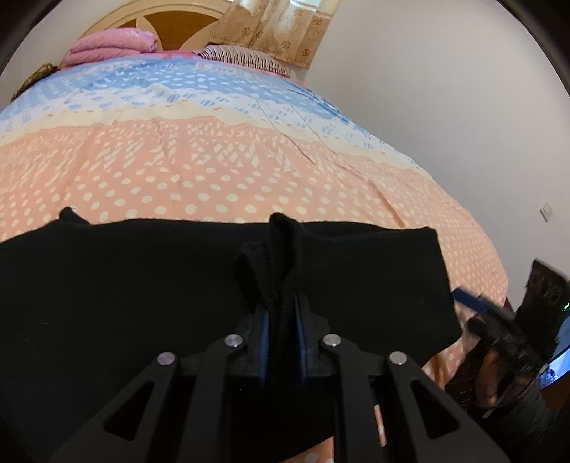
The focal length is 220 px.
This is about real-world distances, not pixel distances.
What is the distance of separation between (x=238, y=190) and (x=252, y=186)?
1.6cm

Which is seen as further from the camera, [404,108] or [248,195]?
[404,108]

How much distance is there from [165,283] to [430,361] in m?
0.221

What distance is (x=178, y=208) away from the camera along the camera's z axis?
0.161 m

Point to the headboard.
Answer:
(149, 17)

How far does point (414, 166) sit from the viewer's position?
56.6 centimetres

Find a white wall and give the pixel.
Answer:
(445, 106)

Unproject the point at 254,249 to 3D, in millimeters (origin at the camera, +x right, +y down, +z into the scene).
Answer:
(-14, 3, 124)

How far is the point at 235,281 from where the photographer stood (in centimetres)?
11.9

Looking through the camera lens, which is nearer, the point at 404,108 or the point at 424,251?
the point at 424,251

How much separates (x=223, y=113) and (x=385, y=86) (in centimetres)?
161.1

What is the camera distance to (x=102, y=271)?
93 mm

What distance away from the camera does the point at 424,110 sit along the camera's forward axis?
1003 millimetres

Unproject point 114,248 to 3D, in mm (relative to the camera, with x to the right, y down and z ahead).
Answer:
(-96, 3, 102)

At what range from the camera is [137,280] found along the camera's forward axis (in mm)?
100

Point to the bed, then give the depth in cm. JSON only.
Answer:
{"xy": [213, 171], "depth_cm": 20.7}

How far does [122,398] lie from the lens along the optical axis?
0.041 meters

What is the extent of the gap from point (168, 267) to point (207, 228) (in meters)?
0.035

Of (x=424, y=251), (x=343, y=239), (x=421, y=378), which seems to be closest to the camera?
(x=421, y=378)

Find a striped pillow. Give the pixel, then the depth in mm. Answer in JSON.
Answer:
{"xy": [246, 59], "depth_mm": 991}

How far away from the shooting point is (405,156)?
23.73 inches
